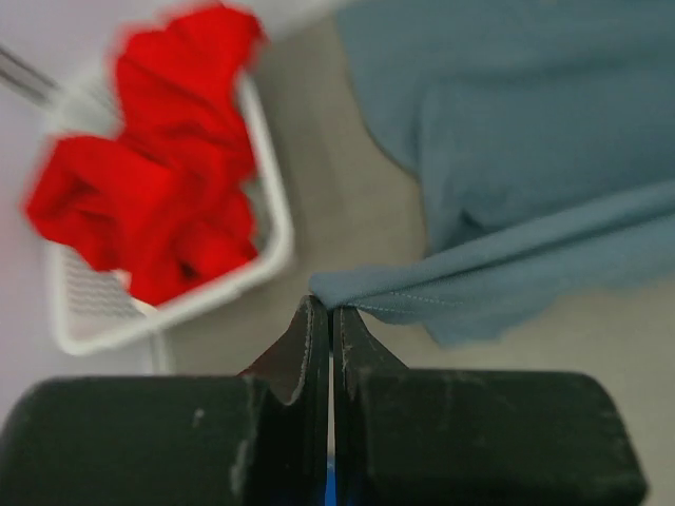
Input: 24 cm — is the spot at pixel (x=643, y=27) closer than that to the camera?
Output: No
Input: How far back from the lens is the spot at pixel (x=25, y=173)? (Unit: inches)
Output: 18.2
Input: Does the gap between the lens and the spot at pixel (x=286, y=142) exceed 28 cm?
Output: Yes
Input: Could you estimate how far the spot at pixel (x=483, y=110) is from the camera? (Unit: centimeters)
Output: 42.5
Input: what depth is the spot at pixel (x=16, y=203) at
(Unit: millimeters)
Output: 436
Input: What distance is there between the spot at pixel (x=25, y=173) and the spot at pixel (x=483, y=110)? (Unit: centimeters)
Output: 50.7
